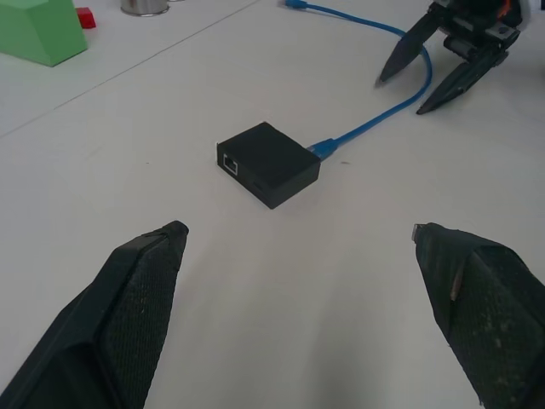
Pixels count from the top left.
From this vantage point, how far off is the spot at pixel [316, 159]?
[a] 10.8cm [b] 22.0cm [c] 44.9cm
b

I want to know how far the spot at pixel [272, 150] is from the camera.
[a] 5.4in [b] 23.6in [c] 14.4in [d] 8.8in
d

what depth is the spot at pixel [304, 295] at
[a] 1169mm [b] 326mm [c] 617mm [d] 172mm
d

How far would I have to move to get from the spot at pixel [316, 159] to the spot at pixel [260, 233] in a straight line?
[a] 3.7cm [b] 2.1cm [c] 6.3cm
c

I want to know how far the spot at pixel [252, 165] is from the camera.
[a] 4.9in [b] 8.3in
b

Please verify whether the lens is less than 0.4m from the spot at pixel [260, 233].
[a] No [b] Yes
b

